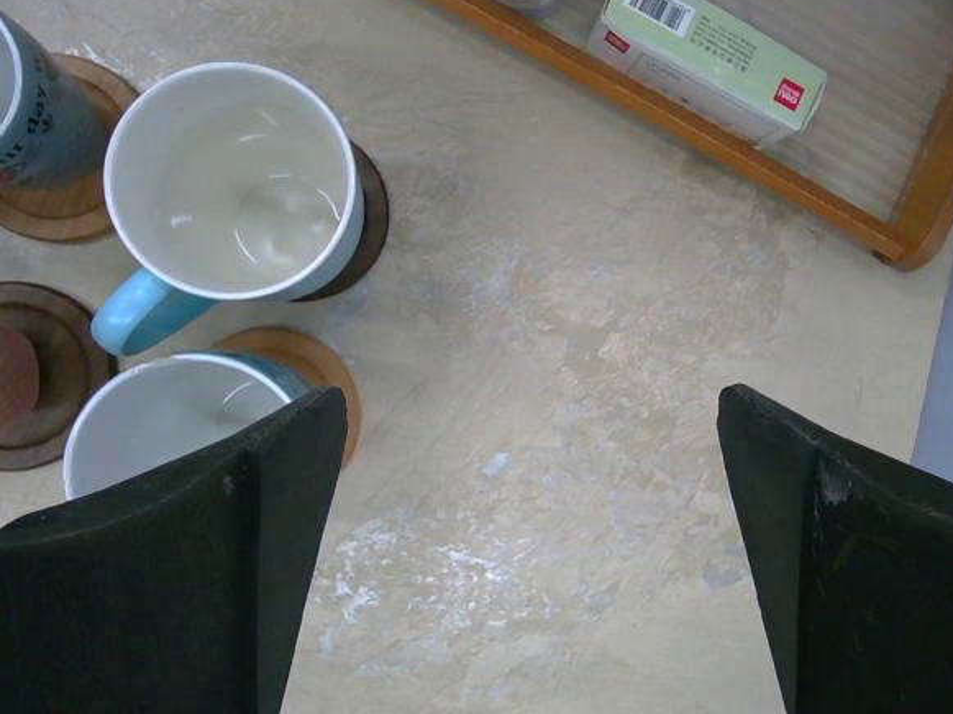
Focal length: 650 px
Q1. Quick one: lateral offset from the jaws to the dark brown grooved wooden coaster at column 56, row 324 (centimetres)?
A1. Left by 22.9 centimetres

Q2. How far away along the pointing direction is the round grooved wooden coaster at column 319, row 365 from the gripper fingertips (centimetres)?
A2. 10.9 centimetres

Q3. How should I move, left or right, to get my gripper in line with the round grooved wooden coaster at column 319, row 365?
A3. Left

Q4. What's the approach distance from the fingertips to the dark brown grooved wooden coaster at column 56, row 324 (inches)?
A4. 4.4 inches

